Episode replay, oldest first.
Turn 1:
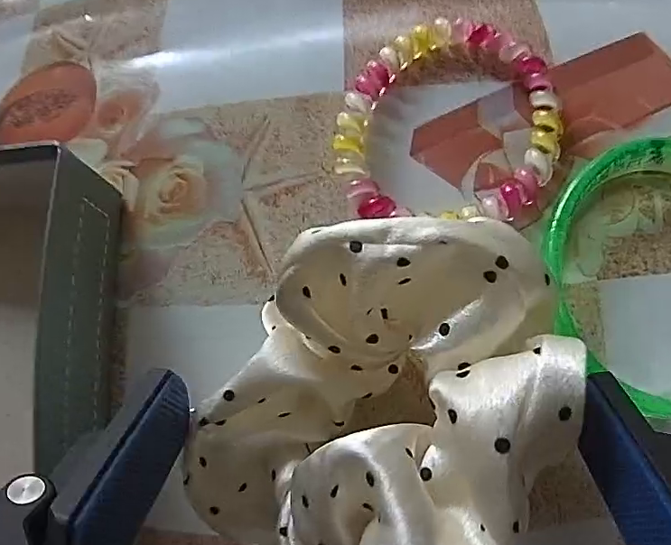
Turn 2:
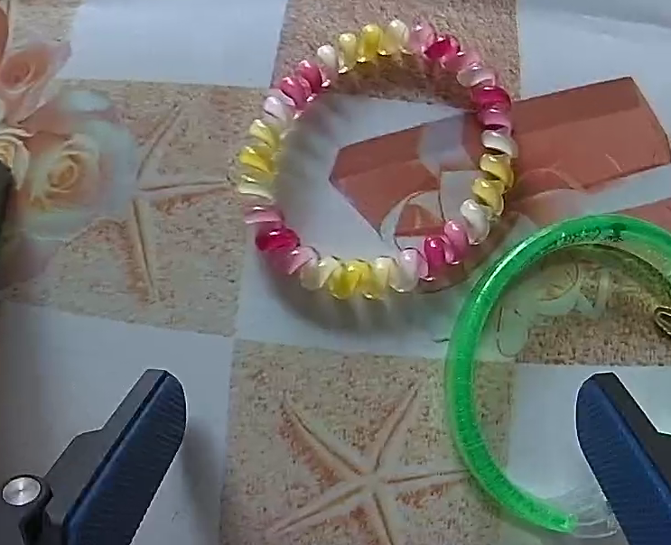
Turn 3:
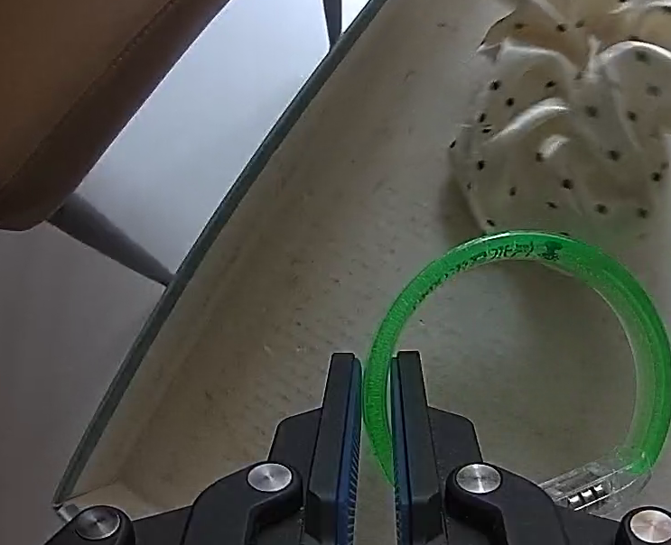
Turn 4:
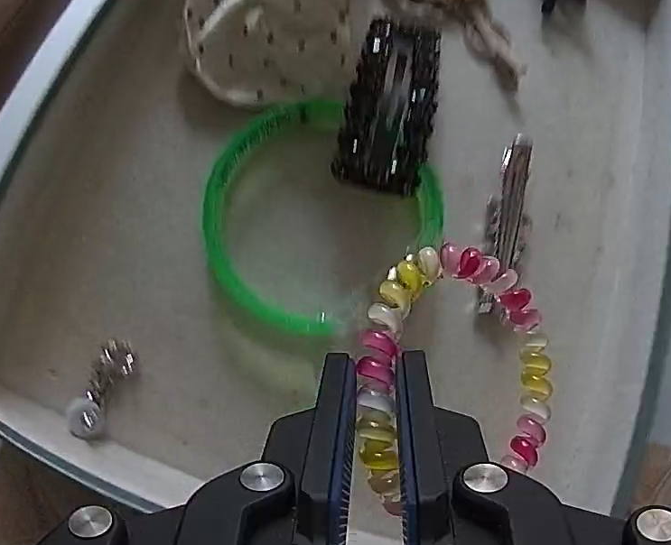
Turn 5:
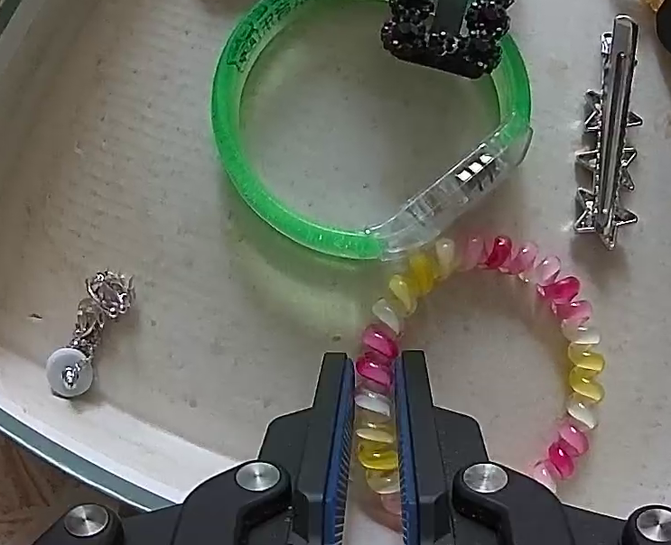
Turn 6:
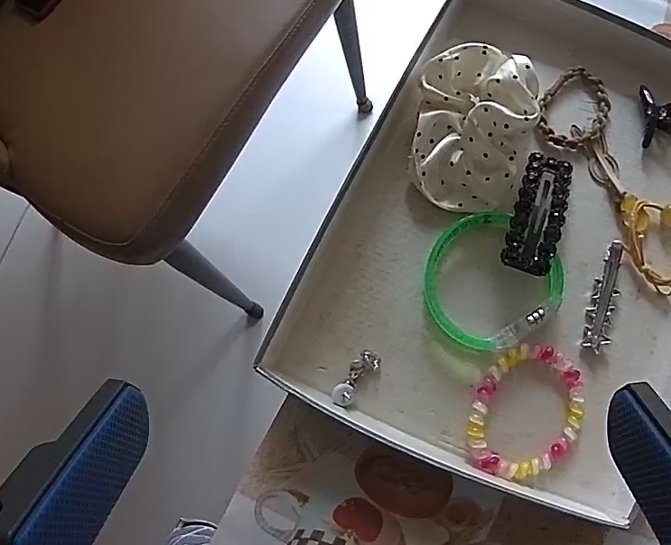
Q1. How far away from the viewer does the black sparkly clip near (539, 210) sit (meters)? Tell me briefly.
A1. It's 0.292 metres away.

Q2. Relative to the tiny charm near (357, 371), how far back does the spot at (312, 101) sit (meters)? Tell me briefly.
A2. About 0.700 metres.

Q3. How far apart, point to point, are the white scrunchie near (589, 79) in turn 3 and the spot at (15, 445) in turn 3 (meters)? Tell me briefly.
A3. About 0.863 metres apart.

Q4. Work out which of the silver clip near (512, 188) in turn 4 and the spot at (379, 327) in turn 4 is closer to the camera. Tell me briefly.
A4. The spot at (379, 327) in turn 4 sits closer.

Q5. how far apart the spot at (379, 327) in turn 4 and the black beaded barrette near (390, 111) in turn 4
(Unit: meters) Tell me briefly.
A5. Estimated: 0.077 metres.

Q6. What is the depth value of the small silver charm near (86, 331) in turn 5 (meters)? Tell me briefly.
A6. Roughly 0.131 metres.

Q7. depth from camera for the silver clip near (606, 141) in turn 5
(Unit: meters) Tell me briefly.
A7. That's 0.130 metres.

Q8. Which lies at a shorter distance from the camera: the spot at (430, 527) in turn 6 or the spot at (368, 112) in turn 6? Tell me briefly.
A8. The nearer one is the spot at (430, 527) in turn 6.

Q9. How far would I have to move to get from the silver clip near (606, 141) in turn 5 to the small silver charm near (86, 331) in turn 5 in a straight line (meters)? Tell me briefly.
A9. Close to 0.142 metres.

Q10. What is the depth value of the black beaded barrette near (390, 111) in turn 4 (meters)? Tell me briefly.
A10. Somewhere near 0.175 metres.

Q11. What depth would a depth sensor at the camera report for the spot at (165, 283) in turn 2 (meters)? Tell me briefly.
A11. Around 0.131 metres.

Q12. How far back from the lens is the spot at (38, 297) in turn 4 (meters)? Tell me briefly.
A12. 0.172 metres, roughly.

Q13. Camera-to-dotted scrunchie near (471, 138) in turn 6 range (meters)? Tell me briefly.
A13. Somewhere near 0.286 metres.

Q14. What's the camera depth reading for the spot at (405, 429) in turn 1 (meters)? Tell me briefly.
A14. 0.096 metres from the camera.

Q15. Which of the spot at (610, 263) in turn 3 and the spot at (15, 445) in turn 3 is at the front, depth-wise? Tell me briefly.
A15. The spot at (610, 263) in turn 3 is the nearer one.

